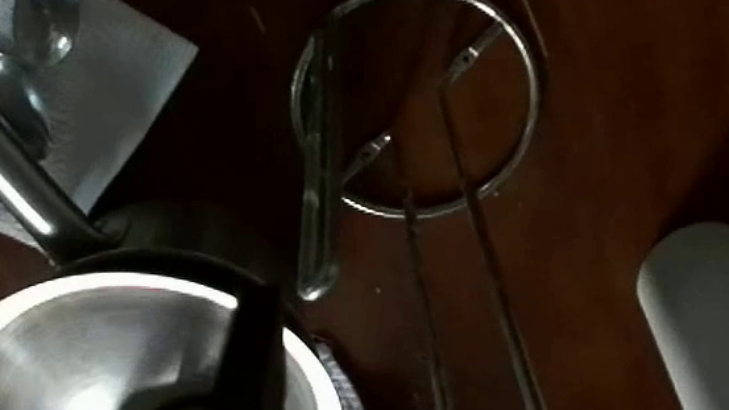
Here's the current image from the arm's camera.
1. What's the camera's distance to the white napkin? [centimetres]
47.3 cm
